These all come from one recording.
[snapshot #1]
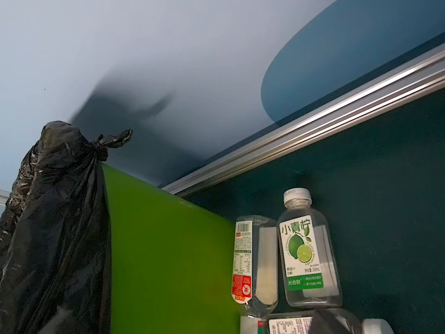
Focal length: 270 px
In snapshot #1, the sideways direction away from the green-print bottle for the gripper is left.
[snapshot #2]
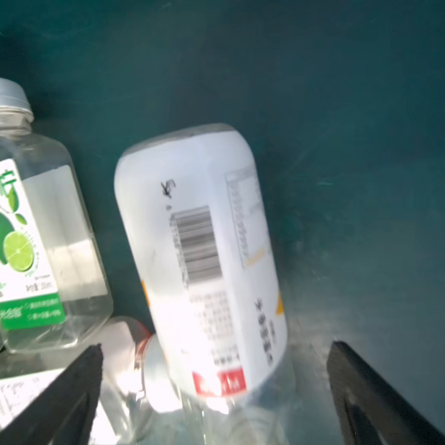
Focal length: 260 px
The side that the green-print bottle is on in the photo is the left.
